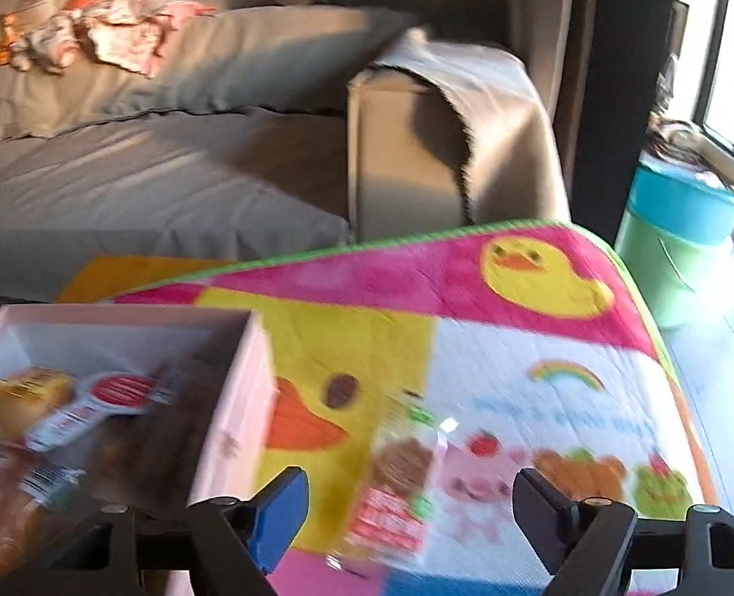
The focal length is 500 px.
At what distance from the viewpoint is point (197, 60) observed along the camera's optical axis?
117.0 cm

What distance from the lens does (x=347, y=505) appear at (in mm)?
251

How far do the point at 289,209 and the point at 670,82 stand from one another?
3.58 m

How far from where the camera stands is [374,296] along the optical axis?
1.320 feet

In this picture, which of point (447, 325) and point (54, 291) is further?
point (54, 291)

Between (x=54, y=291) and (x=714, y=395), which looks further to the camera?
(x=714, y=395)

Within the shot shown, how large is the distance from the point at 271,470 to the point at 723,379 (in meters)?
1.39

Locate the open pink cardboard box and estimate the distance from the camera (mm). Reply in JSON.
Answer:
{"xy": [243, 390], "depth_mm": 250}

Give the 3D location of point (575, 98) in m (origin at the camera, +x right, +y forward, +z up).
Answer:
(0.401, 0.871, 0.409)

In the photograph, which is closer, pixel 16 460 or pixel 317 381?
pixel 16 460

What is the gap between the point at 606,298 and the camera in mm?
409

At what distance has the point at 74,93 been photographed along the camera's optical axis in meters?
1.25

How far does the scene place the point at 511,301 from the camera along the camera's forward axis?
0.40 m

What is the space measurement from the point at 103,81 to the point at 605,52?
1305 mm

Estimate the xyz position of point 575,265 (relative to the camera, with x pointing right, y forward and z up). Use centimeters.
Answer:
(20.0, 45.1, 3.6)

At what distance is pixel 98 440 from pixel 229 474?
0.09 meters

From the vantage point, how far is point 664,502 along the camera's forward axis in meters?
0.24

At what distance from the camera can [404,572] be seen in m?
0.22
